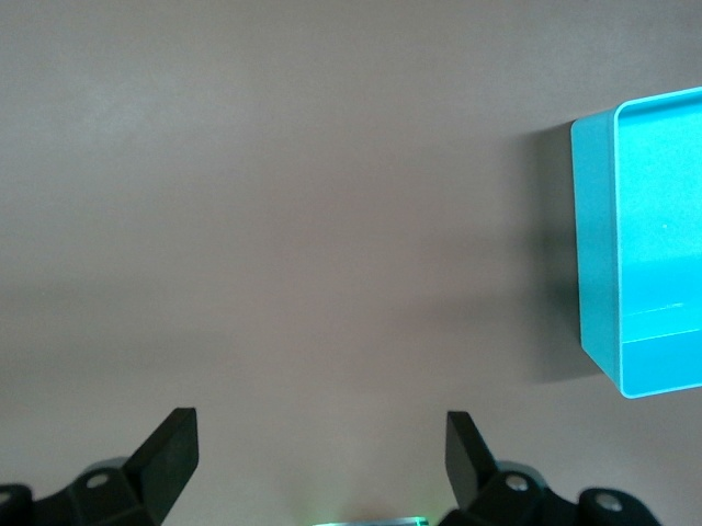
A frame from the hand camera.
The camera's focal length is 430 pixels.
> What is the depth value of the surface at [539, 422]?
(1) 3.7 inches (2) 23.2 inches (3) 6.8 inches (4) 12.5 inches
2
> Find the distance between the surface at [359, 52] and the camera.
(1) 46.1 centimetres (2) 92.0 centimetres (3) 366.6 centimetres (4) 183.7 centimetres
1
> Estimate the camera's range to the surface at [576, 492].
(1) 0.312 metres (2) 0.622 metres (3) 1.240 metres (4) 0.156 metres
2
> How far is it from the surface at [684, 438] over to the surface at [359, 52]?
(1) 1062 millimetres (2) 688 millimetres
2
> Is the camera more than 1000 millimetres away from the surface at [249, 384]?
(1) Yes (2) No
2
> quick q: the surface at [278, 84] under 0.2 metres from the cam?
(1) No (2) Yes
1
